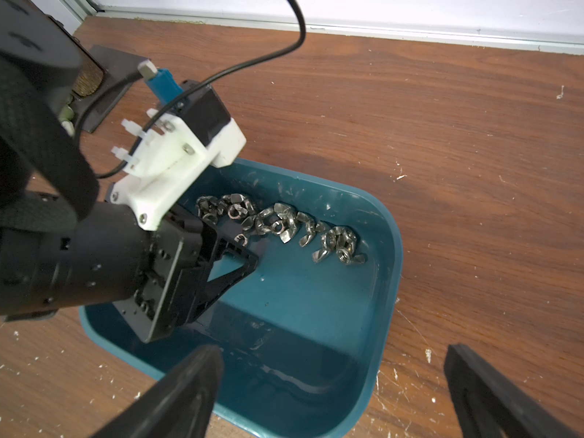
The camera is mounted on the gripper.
Q: Need depth of the surface at <537, 108> from the camera. (in cm)
A: 24.8 centimeters
Q: In terms of distance from the camera, does the surface at <142, 282> exceed the surface at <328, 312>? Reply YES or NO.
A: NO
Q: If I'm looking through this camera, how far away is the surface at <375, 303> in cm?
A: 20.8 centimeters
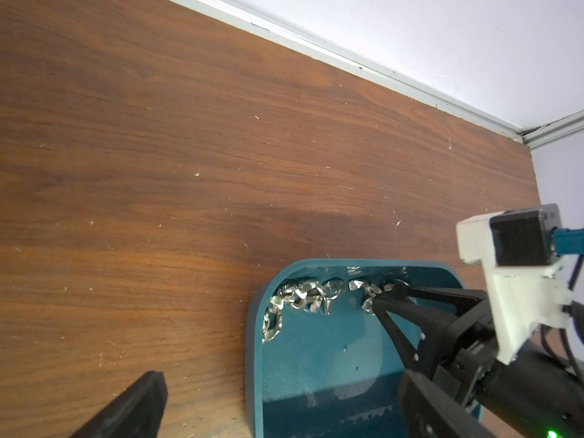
Q: Need depth of the surface at <526, 161> from the camera. (in cm)
A: 59.8 centimeters
Q: If I'm looking through this camera, how far away is the surface at <183, 179> in cm?
A: 22.7 centimeters
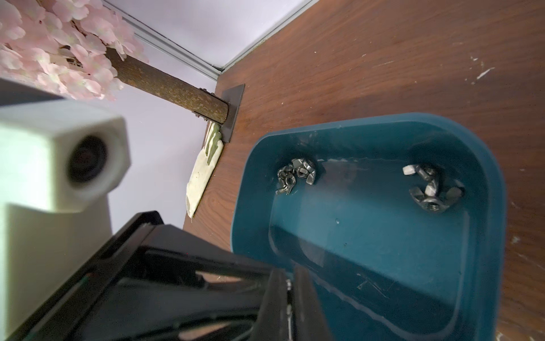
Q: Need depth of the surface at <161, 146> from the camera. (in cm)
A: 62.0 centimeters
Q: If I'm looking through this camera, how far away is the surface at <206, 244> in cm?
A: 11.2 centimeters
